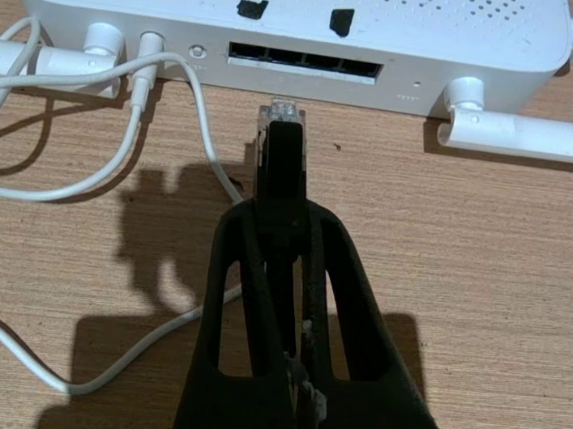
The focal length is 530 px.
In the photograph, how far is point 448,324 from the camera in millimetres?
192

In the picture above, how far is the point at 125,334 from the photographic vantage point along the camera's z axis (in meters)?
0.168

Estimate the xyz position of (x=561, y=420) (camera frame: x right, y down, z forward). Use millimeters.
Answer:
(92, 70, 185)

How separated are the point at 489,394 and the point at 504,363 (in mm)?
13

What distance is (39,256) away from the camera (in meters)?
0.173

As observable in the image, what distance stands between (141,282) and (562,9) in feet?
0.610

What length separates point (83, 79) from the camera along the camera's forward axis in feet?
0.536

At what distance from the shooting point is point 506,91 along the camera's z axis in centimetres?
21.0

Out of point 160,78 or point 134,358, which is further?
point 160,78

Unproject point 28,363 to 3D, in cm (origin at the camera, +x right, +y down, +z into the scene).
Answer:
(-8.1, 4.7, 15.6)

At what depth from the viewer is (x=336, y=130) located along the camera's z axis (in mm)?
216

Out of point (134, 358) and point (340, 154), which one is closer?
point (134, 358)

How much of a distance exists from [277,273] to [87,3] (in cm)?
12.4

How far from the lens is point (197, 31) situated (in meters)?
0.185

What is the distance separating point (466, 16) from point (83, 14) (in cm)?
13.6

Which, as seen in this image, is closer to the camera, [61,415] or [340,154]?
[61,415]

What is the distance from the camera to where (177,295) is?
176 mm

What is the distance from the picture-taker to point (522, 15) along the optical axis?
0.208 meters

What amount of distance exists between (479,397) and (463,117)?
0.316 feet

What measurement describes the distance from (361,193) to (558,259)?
7.8 centimetres

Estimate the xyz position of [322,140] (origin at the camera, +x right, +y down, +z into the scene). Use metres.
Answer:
(0.013, -0.029, 0.213)
